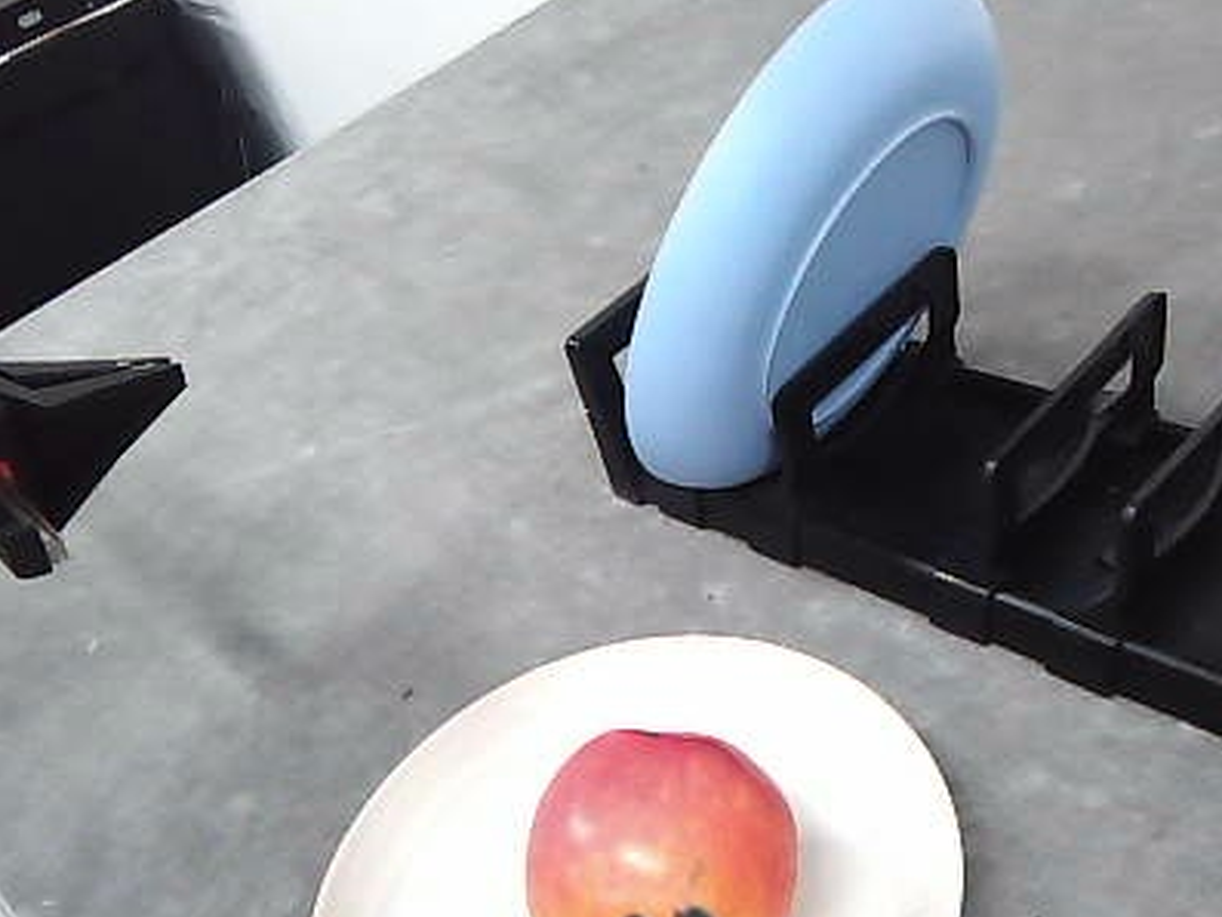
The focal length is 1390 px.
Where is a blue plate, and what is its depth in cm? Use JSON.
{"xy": [851, 161], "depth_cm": 43.0}
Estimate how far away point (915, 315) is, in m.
0.539
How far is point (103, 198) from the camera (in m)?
1.693
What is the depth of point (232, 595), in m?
0.606
